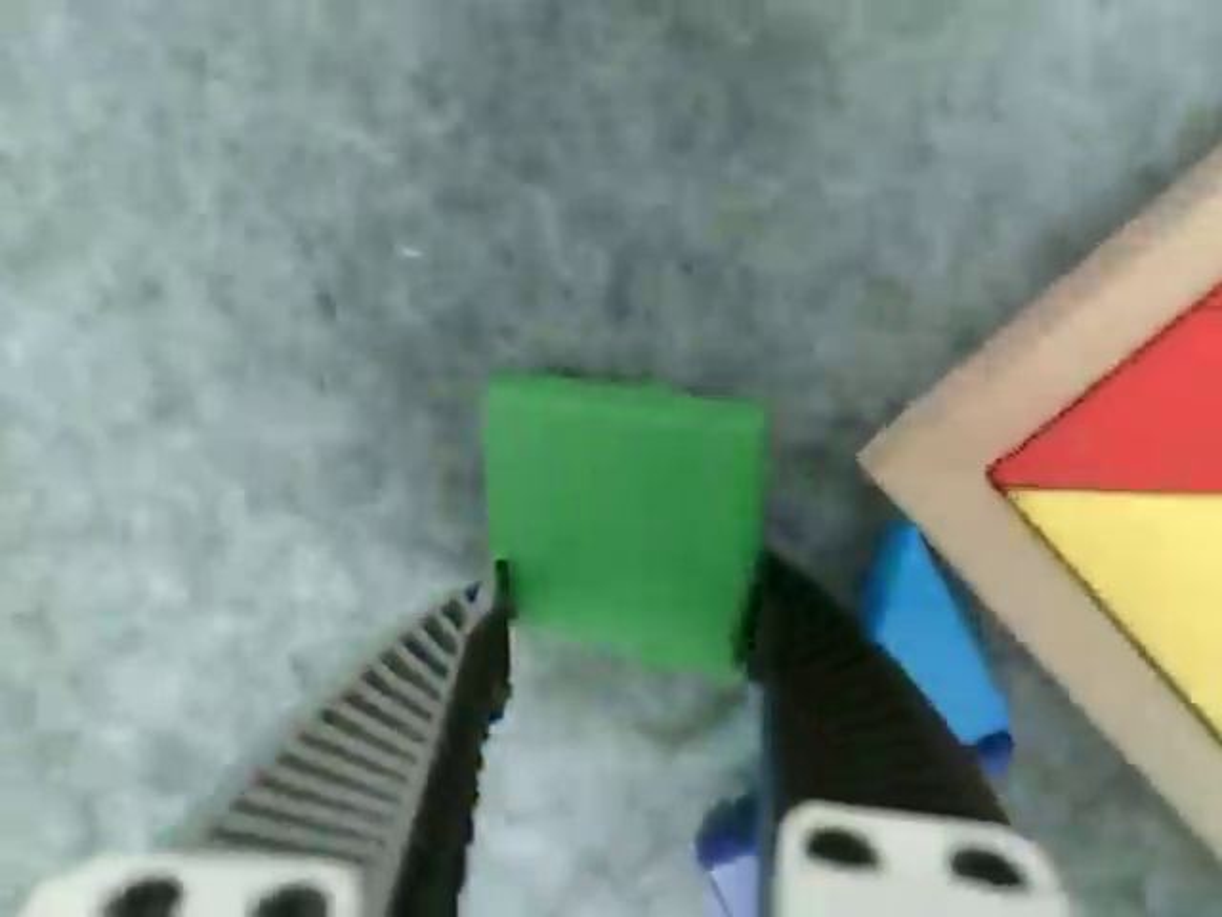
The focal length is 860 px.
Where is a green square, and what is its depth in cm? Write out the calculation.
Pixel: (627, 499)
Edges: (487, 512), (761, 537)
Apparent size = √((761 − 487)² + (537 − 512)²) = 275 px
Real size ≈ 3.5 cm
Depth = focal length × real size / apparent size = 860 × 3.5 / 275 = 10.9 cm
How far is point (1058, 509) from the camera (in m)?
0.11
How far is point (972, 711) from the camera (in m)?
0.12
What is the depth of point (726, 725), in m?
0.13
